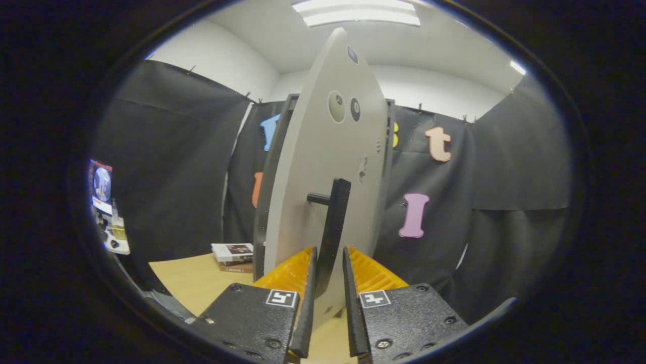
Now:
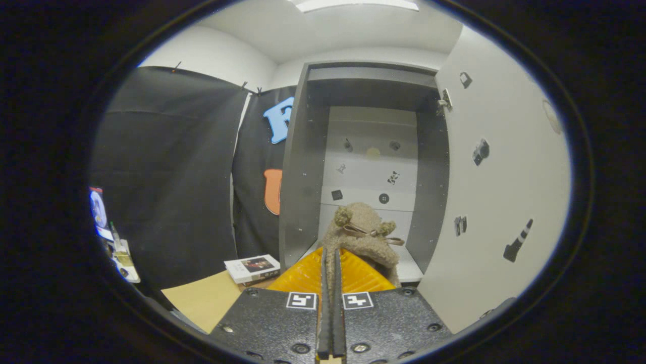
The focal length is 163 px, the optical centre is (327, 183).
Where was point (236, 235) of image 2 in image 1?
[224, 225]
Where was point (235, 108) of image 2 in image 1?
[238, 115]
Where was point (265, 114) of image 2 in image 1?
[262, 124]
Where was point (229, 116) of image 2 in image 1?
[231, 121]
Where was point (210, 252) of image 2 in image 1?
[200, 235]
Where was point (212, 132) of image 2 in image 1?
[215, 134]
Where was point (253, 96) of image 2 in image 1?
[254, 106]
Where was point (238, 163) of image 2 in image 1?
[234, 163]
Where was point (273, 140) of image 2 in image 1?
[265, 148]
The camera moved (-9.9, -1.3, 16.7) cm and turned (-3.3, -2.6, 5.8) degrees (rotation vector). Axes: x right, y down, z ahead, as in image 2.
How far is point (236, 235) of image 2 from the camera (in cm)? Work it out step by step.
Same point in image 1: (224, 225)
Lens distortion: too large to triangulate
Estimated depth ≈ 95.1 cm
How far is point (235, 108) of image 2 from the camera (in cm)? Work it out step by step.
Same point in image 1: (238, 115)
Lens distortion: too large to triangulate
Estimated depth ≈ 90.0 cm
